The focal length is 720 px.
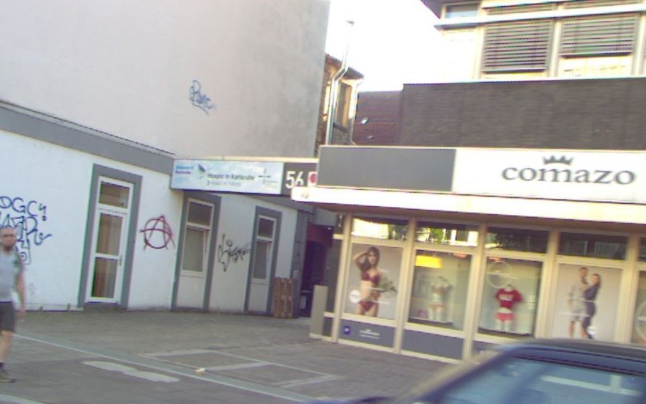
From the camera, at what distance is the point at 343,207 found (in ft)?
48.3

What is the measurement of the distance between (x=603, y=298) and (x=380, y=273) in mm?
4587

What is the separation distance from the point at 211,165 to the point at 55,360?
8502 mm

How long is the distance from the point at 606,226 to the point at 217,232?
11246 mm

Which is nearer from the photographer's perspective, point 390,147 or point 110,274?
point 390,147

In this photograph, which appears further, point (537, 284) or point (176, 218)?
point (176, 218)

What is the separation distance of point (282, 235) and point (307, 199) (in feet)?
27.8

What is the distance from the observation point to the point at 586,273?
503 inches

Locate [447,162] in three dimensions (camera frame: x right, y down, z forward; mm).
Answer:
(2249, -668, 13143)

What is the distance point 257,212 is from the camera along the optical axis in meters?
21.6

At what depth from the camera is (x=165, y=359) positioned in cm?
1108

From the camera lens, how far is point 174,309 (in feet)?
62.2

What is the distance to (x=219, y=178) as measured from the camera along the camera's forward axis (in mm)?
17816

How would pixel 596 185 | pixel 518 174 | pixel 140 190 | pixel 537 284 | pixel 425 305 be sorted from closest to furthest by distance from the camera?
1. pixel 596 185
2. pixel 518 174
3. pixel 537 284
4. pixel 425 305
5. pixel 140 190

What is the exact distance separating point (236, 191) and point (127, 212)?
2649 mm

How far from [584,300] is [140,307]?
10685 mm

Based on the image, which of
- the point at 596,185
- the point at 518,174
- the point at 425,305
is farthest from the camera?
the point at 425,305

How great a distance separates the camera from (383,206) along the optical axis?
13.5 meters

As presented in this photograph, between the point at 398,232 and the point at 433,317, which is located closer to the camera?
the point at 433,317

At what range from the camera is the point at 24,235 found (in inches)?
609

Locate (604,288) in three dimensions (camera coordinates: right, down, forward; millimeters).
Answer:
(5044, 1470, 12572)

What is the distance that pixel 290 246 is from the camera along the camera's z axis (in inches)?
909

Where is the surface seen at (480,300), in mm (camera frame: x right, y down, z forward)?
(3076, 1833, 13856)
